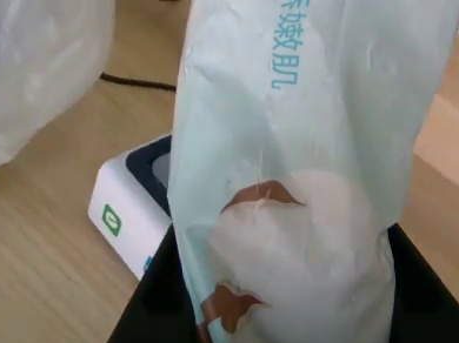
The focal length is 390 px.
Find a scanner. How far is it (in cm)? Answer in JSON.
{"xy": [131, 201], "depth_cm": 23.6}
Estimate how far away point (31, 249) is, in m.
0.255
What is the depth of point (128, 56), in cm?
42.8
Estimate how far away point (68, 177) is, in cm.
29.9
